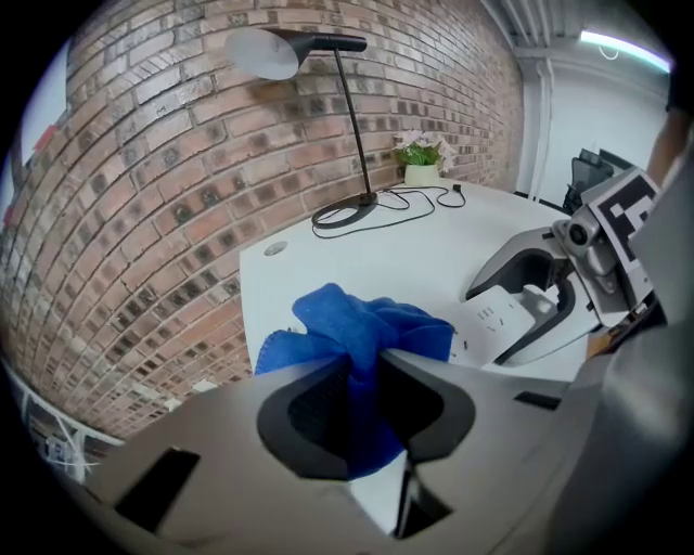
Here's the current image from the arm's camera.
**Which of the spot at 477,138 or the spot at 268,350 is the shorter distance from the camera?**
The spot at 268,350

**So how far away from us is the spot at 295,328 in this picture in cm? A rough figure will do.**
18 centimeters

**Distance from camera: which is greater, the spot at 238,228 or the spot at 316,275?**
The spot at 238,228

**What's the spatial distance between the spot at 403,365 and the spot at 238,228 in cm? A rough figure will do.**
45 centimeters

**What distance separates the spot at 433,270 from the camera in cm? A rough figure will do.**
22 centimeters

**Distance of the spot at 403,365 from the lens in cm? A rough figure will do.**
8 centimeters

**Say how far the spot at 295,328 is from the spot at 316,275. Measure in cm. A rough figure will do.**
9 centimeters

